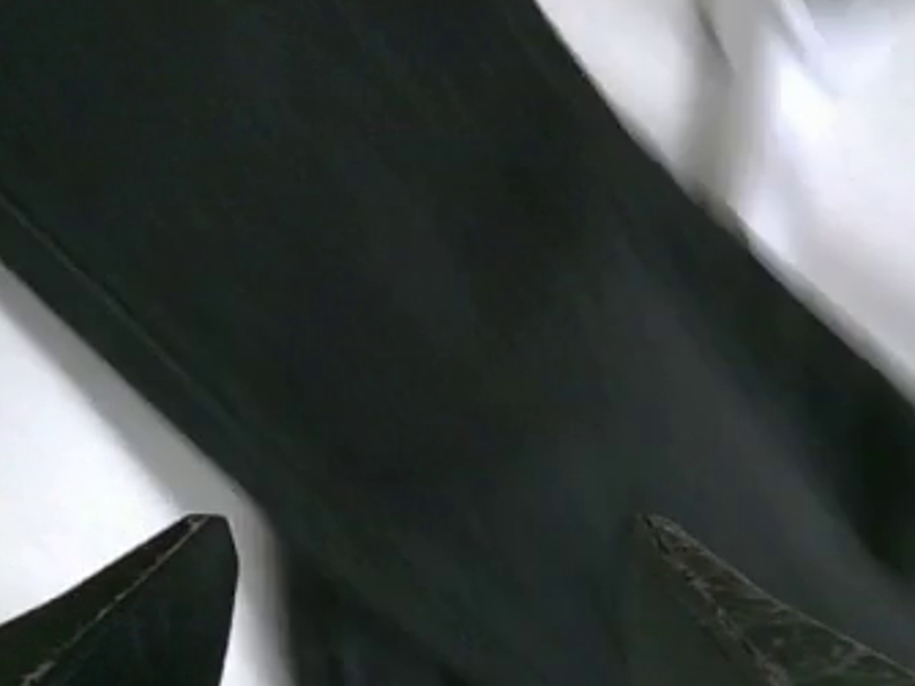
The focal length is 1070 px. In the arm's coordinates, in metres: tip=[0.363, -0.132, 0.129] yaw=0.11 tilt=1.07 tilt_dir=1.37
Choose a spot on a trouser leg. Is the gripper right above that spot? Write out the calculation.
Trouser leg: pixel (345, 211)
Spot straight below the gripper: (190, 532)
Gap right in the image ~ 0.035 m
Gap up in the image ~ 0.080 m
Image right, in the arm's axes = (cos(yaw), sin(yaw)) = (cos(0.11), sin(0.11)) = (0.994, 0.110)
Image up, in the arm's axes = (-sin(yaw), cos(yaw)) = (-0.110, 0.994)
Move = gap right * image right + gap up * image up = 0.035 * (0.994, 0.110) + 0.080 * (-0.110, 0.994) = (0.026, 0.083) m
Goal = tip + move = (0.363, -0.132) + (0.026, 0.083) = (0.389, -0.049) m
Distance to move = sqrt(0.026**2 + 0.083**2) = 0.087 m
Lined up (within 0.02 m)? 0.087 >= 0.02, so no
